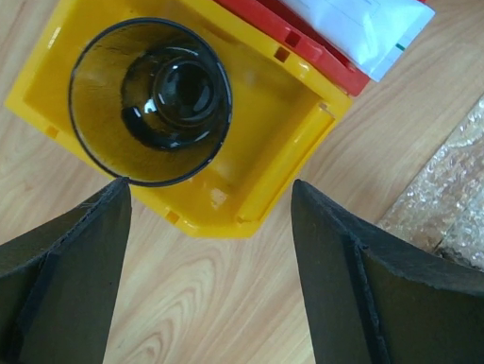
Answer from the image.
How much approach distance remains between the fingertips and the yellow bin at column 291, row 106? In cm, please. 12.5
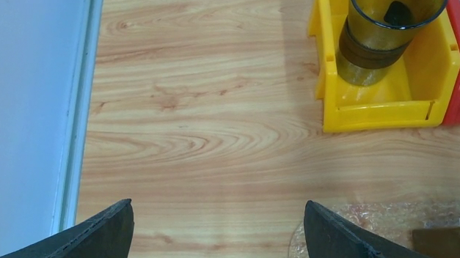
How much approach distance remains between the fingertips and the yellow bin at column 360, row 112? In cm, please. 17.1
